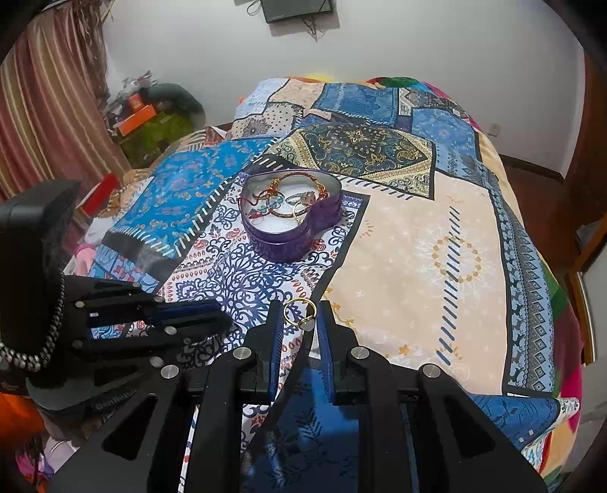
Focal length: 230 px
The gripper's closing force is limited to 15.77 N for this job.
(1) In terms of depth, which comes first from the camera: pixel <154, 87> or pixel <301, 206>?
Solution: Pixel <301, 206>.
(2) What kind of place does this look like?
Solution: It looks like a bedroom, with a bed in front of a pale wall.
(3) How far do you reckon the patchwork bedspread at pixel <417, 235> is from pixel <420, 267>? Give it in m.
Solution: 0.04 m.
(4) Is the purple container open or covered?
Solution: Open, with no lid on
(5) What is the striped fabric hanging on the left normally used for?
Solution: It is a curtain, normally used to cover a window or opening for shade or privacy.
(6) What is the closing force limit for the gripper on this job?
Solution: The gripper's closing force is limited to 15.77 N.
(7) which is deeper pixel <324, 245> or pixel <268, 286>
Solution: Pixel <324, 245>.
